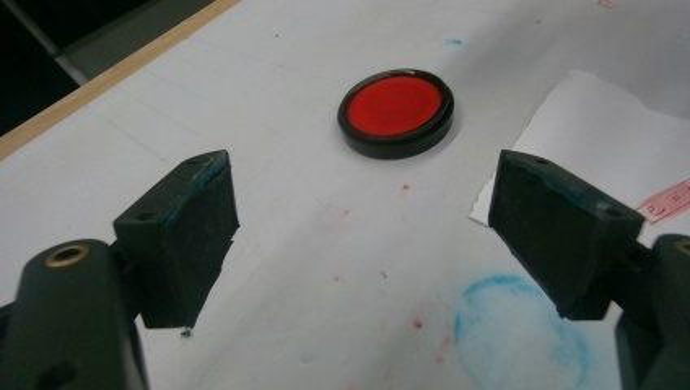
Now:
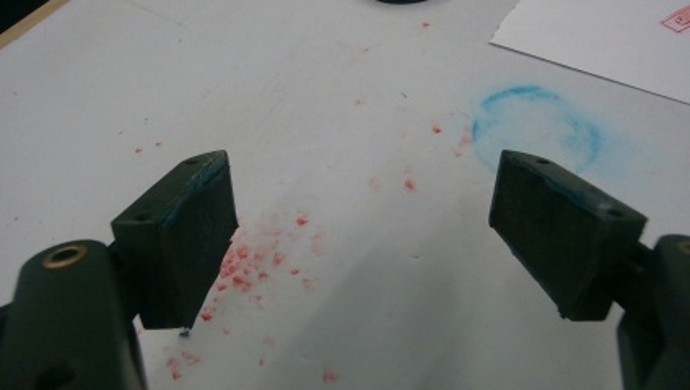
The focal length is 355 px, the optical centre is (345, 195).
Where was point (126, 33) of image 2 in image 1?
[110, 164]
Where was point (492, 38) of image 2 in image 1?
[471, 211]
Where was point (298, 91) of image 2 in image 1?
[277, 258]
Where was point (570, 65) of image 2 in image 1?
hidden
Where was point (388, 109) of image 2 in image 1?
[367, 291]
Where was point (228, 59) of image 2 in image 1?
hidden
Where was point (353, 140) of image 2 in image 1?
[332, 329]
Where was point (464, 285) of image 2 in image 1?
out of view
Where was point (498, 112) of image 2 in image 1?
[481, 307]
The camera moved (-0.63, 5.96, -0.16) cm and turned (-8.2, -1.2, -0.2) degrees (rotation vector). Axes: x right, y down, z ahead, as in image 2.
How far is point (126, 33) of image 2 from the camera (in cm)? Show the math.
In image 1: (110, 164)
Lens distortion: small
Corrected for the turn = (110, 164) rotated by (8.2, 1.2, 0.2) degrees = (115, 112)
Shift in y = 112 − 33 = 79 px
Pixels from centre = 112 − 195 = -83 px
Depth = (focal length × move down − pixels from centre × move ahead) / shift = (355 × 5.96 − (-83) × (-0.16)) / 79 = (2115.8 − 13.28) / 79 = 2102.52 / 79 = 26.6 cm
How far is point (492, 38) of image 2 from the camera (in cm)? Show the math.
In image 1: (471, 211)
Lens distortion: small
Corrected for the turn = (471, 211) rotated by (8.2, 1.2, 0.2) degrees = (480, 160)
Shift in y = 160 − 38 = 122 px
Pixels from centre = 160 − 195 = -35 px
Depth = (focal length × move down − pixels from centre × move ahead) / shift = (355 × 5.96 − (-35) × (-0.16)) / 122 = (2115.8 − 5.6) / 122 = 2110.2 / 122 = 17.3 cm
